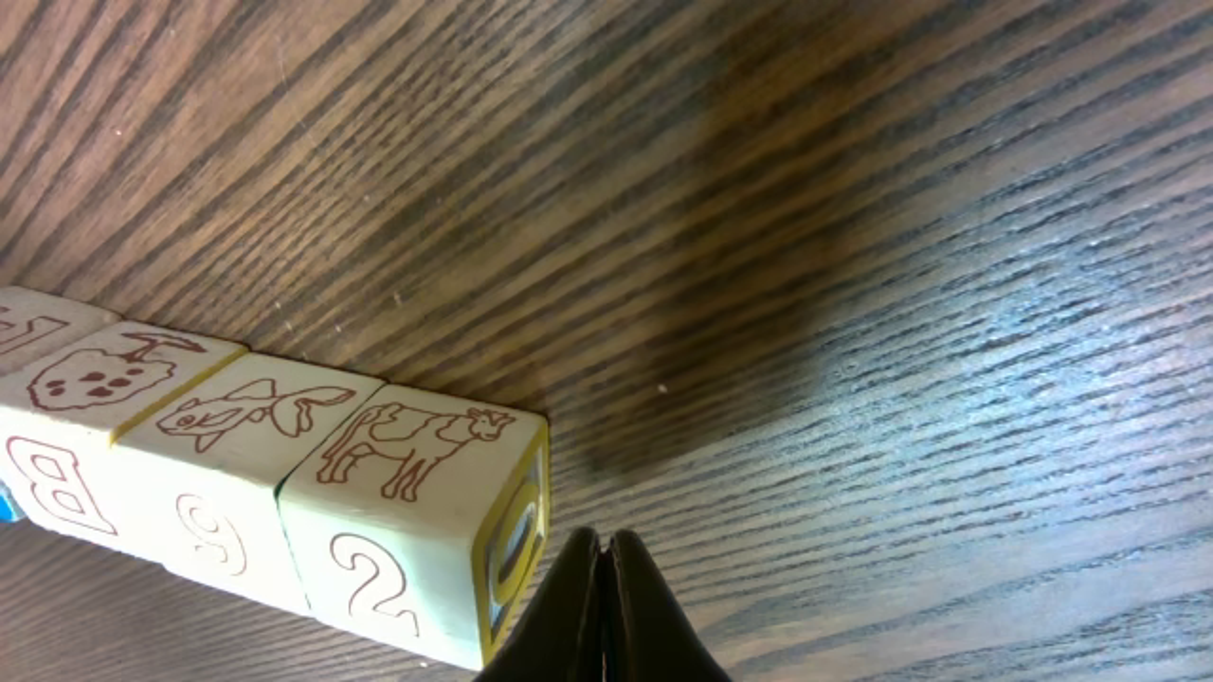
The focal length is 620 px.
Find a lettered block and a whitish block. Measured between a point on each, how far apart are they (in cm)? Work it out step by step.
Lettered block: at (107, 379), depth ~ 10.3 cm
Whitish block: at (414, 499), depth ~ 8.5 cm
Gap across the image ~ 6.0 cm
Depth gap = 10.3 - 8.5 = 1.8 cm
Total distance = sqrt(gap across the image**2 + depth gap**2) = sqrt(6.0**2 + 1.8**2) = 6.3 cm
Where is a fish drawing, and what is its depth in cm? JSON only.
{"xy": [203, 419], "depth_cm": 9.7}
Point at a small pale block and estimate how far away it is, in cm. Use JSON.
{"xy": [48, 321], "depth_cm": 11.8}
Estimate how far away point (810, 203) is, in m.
0.076
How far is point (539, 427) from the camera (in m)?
0.101
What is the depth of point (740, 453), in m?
0.097
